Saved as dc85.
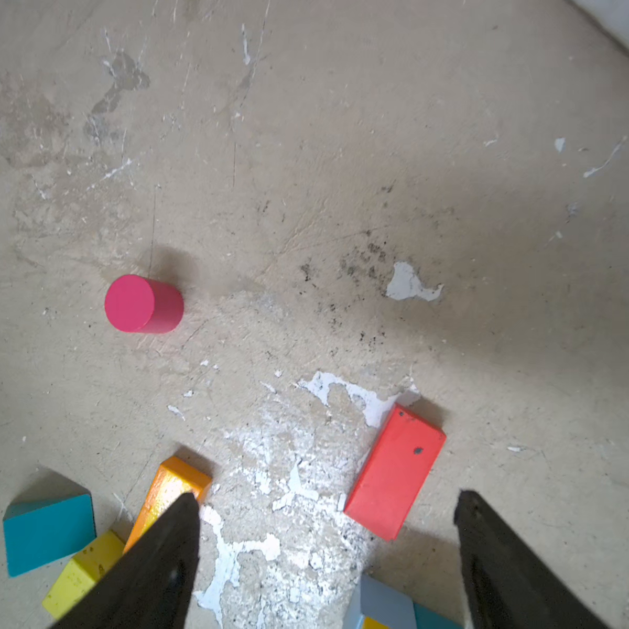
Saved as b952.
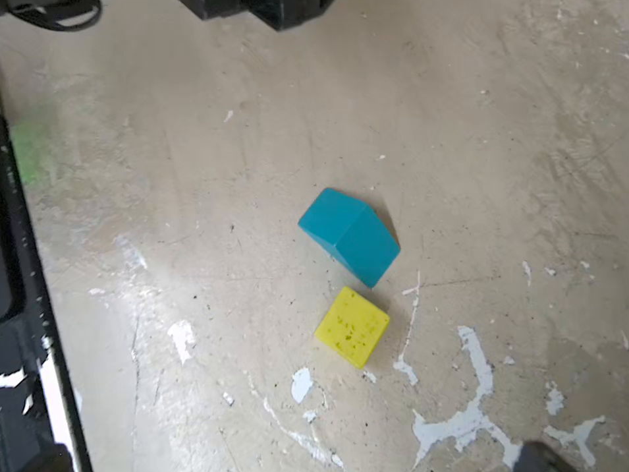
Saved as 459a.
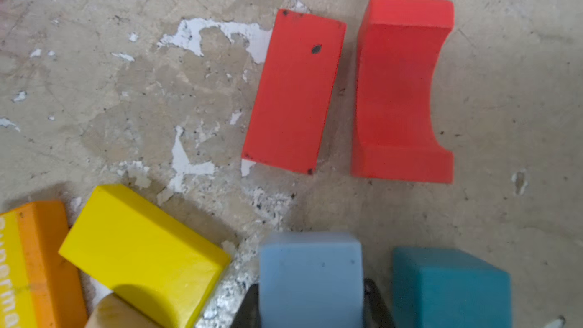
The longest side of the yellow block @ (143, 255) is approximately 58mm.
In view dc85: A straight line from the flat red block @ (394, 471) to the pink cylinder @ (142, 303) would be 156mm long.
